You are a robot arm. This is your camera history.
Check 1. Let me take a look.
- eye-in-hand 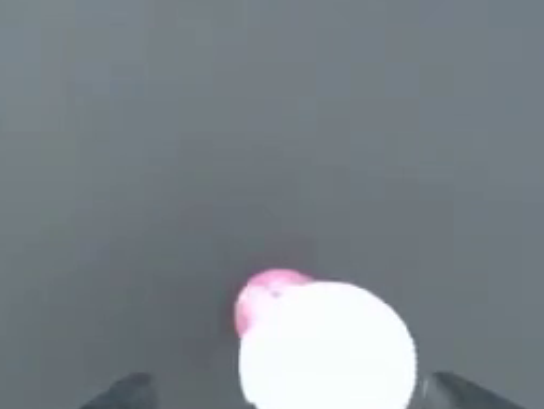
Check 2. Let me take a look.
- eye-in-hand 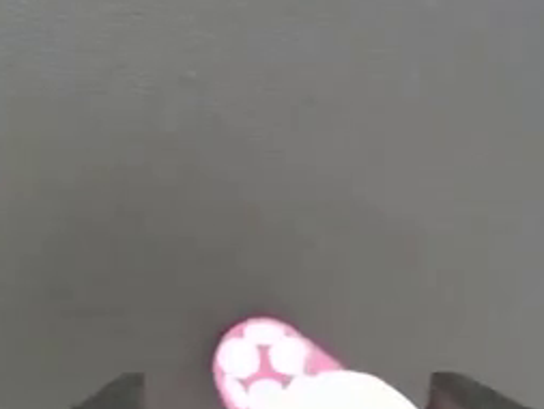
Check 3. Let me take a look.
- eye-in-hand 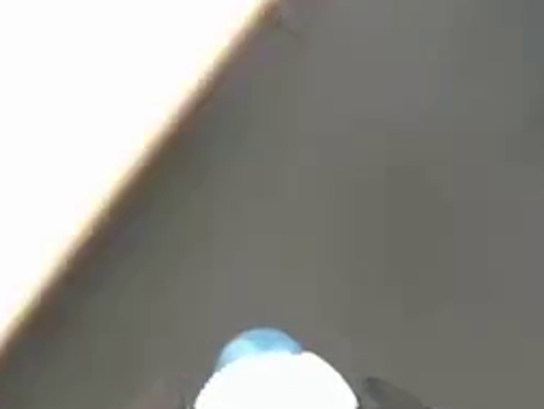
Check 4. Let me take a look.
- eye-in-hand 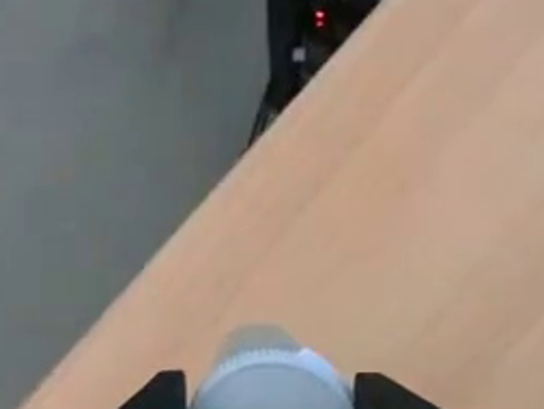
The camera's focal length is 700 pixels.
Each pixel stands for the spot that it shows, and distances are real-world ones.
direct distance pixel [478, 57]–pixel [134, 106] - 1.10 m.
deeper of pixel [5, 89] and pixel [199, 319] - Pixel [5, 89].
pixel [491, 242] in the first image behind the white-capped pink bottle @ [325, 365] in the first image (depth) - 0.08 m.
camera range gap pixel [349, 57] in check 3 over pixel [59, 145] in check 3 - 0.19 m.
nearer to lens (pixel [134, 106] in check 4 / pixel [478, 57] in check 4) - Pixel [478, 57] in check 4.
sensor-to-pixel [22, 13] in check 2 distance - 0.14 m.
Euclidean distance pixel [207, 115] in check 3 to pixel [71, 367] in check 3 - 0.15 m.
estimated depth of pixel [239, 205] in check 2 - 0.15 m.
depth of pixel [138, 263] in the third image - 0.36 m.
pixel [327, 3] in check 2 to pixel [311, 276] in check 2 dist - 0.06 m.
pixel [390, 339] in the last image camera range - 0.18 m.
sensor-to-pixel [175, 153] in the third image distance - 0.38 m.
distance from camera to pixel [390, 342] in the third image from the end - 0.17 m.
